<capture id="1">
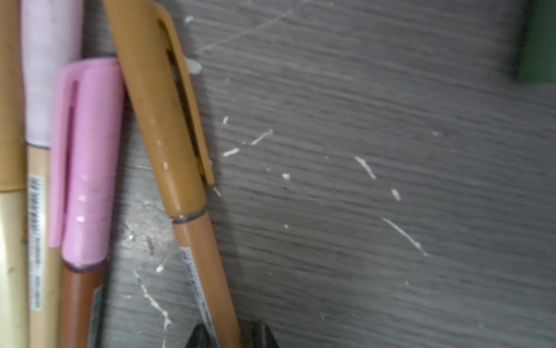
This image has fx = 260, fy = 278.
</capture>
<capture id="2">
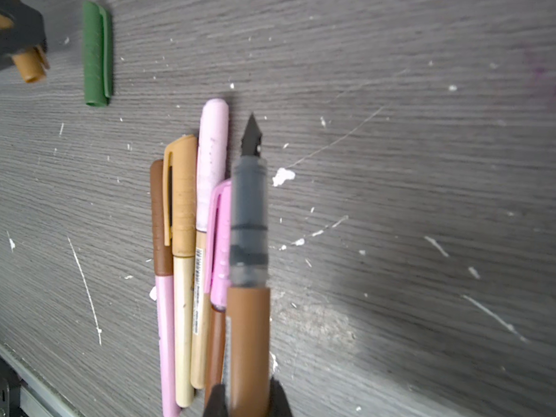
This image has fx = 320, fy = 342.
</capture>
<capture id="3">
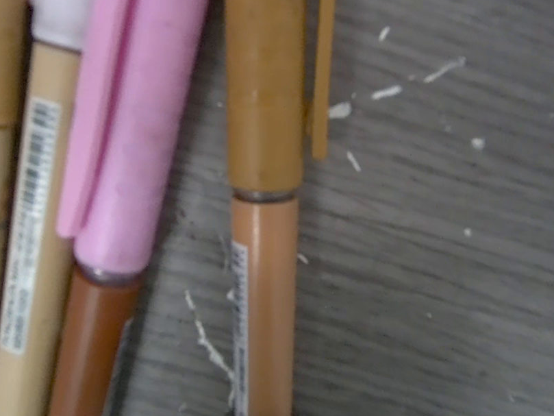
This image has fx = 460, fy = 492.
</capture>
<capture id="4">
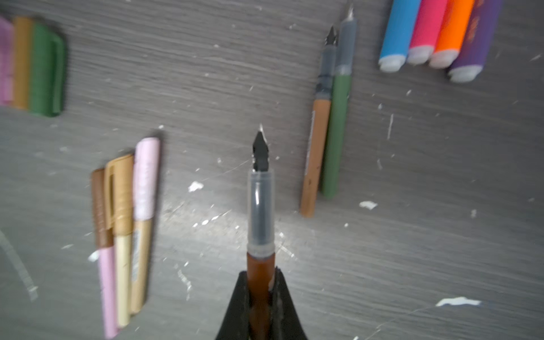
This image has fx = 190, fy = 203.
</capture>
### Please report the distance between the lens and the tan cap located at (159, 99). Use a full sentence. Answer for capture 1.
Seen from the camera, the tan cap located at (159, 99) lies at a depth of 2.6 inches.

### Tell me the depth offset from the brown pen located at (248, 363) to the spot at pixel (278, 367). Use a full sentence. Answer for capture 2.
Seen from the camera, the spot at pixel (278, 367) lies further off than the brown pen located at (248, 363) by about 2.8 inches.

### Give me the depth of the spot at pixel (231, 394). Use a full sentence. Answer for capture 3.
In camera coordinates, the spot at pixel (231, 394) has a depth of 3.8 inches.

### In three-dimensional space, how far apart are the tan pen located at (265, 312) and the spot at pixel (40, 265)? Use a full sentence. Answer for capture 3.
A string stretched from the tan pen located at (265, 312) to the spot at pixel (40, 265) would measure 1.5 inches.

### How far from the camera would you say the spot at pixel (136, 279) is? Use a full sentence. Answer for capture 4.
As far as I can tell, the spot at pixel (136, 279) is 6.0 inches from the camera.

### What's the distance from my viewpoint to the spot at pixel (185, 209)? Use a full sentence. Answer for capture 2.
Relative to the camera, the spot at pixel (185, 209) sits at a depth of 6.1 inches.

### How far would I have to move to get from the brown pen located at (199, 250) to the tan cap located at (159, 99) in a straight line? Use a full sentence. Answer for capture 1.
The estimated distance from the tan cap located at (159, 99) to the brown pen located at (199, 250) is 1.6 inches.

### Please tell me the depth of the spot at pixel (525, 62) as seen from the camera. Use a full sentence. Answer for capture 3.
The depth of the spot at pixel (525, 62) is 3.3 inches.

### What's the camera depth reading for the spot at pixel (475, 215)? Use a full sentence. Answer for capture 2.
Measured from the camera, the spot at pixel (475, 215) is 4.4 inches away.

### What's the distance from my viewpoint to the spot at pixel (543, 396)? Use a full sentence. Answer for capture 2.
The spot at pixel (543, 396) sits 4.2 inches from the camera.

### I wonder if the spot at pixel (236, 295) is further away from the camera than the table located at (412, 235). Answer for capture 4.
no

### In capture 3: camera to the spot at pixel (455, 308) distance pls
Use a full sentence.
The spot at pixel (455, 308) lies at roughly 3.7 inches from the camera.

